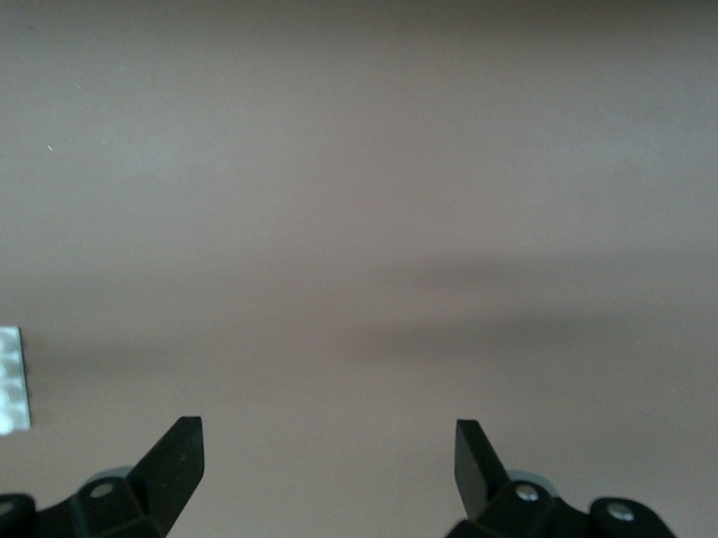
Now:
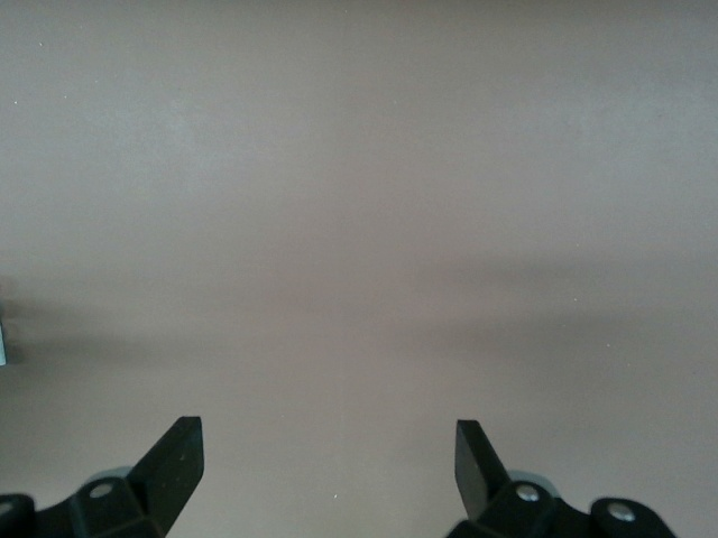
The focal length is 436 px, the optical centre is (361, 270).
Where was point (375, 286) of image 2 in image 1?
[434, 335]
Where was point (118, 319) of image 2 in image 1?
[156, 377]
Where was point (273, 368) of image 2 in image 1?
[324, 424]
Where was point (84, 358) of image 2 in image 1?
[118, 418]
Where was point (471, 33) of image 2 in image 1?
[535, 73]
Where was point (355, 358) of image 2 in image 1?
[411, 411]
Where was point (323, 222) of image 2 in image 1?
[380, 270]
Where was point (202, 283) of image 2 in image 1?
[249, 335]
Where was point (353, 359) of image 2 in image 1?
[410, 412]
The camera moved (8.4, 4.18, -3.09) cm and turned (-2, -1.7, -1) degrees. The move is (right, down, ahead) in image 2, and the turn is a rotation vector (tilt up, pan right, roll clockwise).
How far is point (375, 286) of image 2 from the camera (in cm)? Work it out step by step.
Match in image 1: (434, 335)
Lens distortion: small
With the camera's turn undone = (434, 335) rotated by (2, 1.7, 1) degrees = (446, 321)
Shift in x = 446 - 375 = 71 px
Pixels from centre = 446 - 361 = 85 px
Depth = (focal length * move right - pixels from centre * move ahead) / shift = (436 * 8.4 - 85 * (-3.09)) / 71 = (3662.4 - (-262.65)) / 71 = 3925.05 / 71 = 55.3 cm
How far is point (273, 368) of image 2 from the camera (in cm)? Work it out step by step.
Match in image 1: (324, 424)
Lens distortion: small
With the camera's turn undone = (324, 424) rotated by (2, 1.7, 1) degrees = (335, 406)
Shift in x = 335 - 273 = 62 px
Pixels from centre = 335 - 361 = -26 px
Depth = (focal length * move right - pixels from centre * move ahead) / shift = (436 * 8.4 - (-26) * (-3.09)) / 62 = (3662.4 - 80.34) / 62 = 3582.06 / 62 = 57.8 cm
